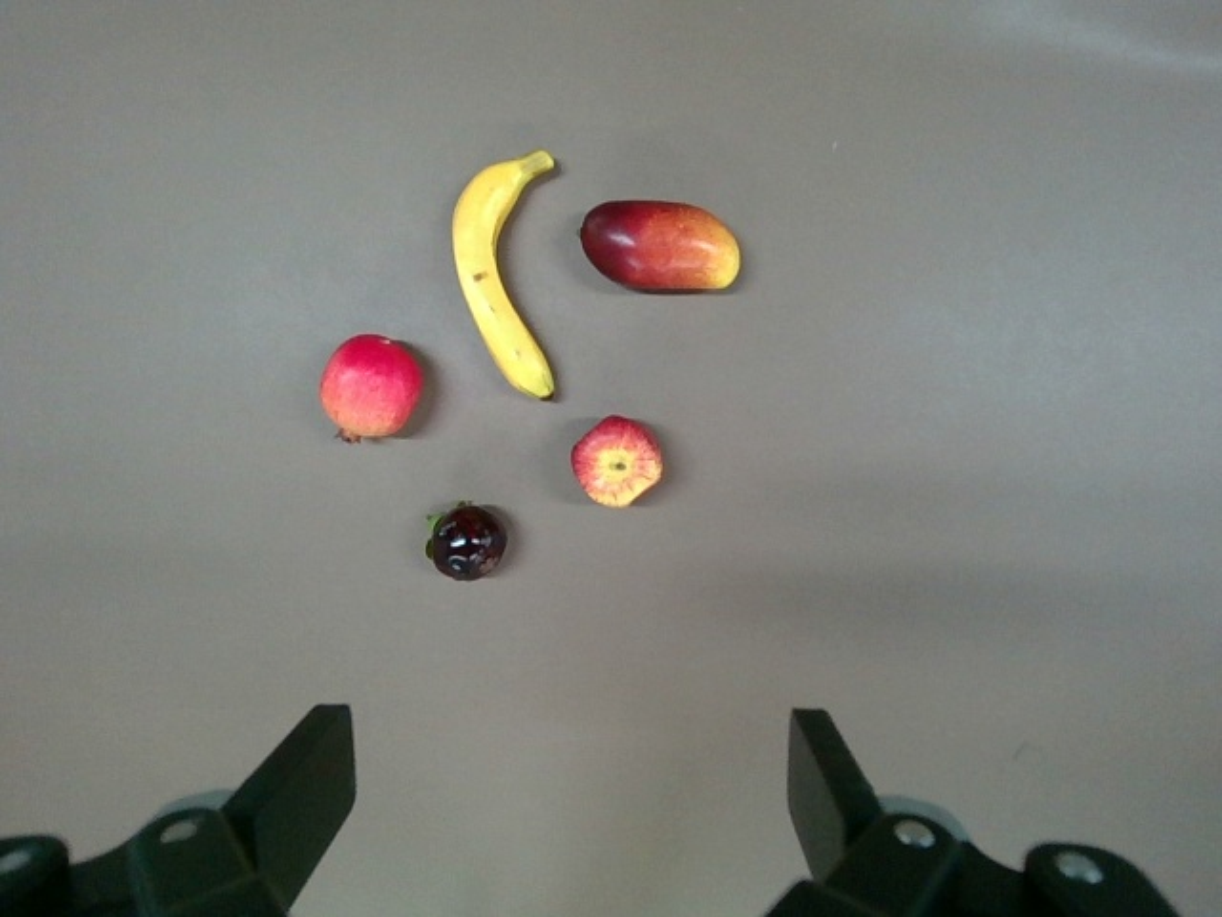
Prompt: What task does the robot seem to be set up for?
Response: It seems to be set up to pick up pieces of fruit, though it isn't holding any yet.

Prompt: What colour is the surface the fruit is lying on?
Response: The surface is grey.

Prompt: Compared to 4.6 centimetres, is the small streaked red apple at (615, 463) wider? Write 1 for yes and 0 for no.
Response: 1

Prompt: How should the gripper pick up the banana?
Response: Gently, around its middle

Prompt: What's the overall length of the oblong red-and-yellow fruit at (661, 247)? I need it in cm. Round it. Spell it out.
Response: twelve centimetres

